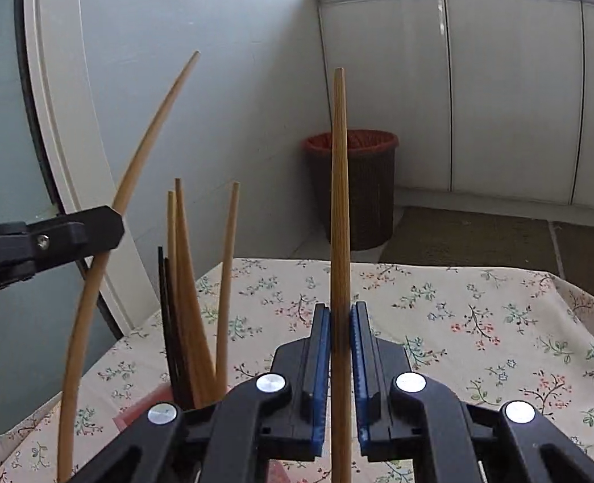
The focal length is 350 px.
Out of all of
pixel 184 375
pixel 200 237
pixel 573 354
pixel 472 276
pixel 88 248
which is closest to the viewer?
pixel 88 248

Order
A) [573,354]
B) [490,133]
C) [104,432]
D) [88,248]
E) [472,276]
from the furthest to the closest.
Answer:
1. [490,133]
2. [472,276]
3. [104,432]
4. [573,354]
5. [88,248]

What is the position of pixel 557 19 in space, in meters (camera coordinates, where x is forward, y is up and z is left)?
(0.592, 0.593, -0.671)

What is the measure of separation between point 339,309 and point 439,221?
1020mm

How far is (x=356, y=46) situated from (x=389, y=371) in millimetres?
1075

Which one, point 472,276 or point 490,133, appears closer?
point 472,276

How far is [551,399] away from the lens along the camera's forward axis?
22.9cm

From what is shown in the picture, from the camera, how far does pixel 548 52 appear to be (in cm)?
65.8

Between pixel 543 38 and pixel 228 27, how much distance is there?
2.651ft

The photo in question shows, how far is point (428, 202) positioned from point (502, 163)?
0.285 m

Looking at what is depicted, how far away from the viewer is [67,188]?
34.1 cm

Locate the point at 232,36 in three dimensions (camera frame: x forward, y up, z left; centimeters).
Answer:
(67.7, 45.2, 15.6)

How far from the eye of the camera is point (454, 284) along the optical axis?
376 millimetres

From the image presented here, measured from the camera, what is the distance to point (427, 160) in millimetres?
1020

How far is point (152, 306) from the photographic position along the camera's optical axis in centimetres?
47.9

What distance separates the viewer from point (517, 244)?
85.1 centimetres

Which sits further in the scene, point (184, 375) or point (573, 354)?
point (573, 354)

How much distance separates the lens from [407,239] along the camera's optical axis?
0.983m

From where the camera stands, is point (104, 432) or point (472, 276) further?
point (472, 276)

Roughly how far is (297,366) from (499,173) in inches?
41.45

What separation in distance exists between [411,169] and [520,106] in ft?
1.334

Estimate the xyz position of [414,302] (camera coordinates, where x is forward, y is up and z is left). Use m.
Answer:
(0.371, -0.069, -0.129)

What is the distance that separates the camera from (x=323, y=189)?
95.3 cm
